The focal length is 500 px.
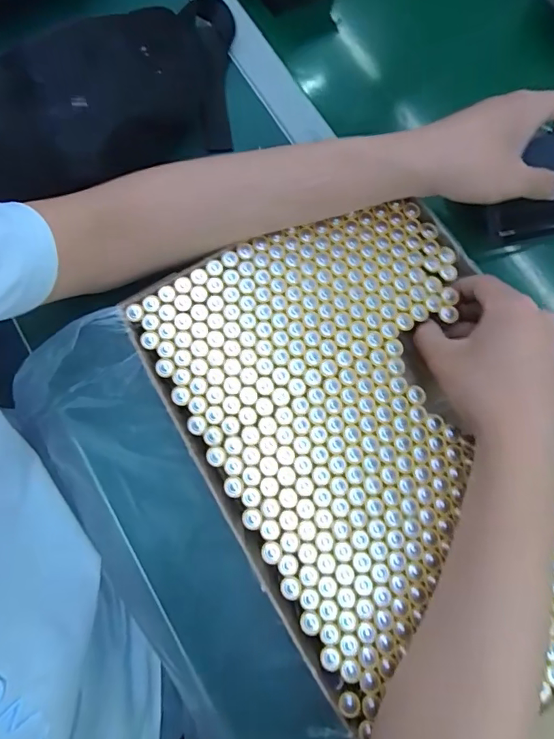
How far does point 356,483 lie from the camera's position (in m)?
0.359

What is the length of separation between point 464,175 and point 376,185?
61mm

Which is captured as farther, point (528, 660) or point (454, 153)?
point (454, 153)

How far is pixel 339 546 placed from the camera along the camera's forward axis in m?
0.350

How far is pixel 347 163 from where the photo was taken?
1.122 ft

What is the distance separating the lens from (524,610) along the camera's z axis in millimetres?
293

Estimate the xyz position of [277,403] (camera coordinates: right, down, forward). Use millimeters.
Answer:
(0, 23, 365)

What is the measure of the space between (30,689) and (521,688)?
0.848 ft

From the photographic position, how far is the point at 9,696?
261 mm

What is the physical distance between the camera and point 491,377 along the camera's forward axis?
0.329 metres

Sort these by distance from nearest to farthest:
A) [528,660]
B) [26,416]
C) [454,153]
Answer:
1. [528,660]
2. [454,153]
3. [26,416]

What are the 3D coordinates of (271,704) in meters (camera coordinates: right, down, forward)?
(-0.004, 0.218, 0.341)

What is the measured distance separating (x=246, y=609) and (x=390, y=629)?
9.6 cm

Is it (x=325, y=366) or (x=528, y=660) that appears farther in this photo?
(x=325, y=366)

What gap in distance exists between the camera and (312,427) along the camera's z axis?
364 mm

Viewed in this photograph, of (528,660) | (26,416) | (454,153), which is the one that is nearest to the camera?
(528,660)

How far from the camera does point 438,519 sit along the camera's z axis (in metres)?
0.358

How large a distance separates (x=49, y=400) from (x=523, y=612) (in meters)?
0.345

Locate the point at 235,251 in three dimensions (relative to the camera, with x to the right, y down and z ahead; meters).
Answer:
(-0.033, -0.094, 0.384)

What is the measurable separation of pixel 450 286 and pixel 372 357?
8.6cm

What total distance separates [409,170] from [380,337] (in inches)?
4.79

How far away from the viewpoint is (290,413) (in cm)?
36.4
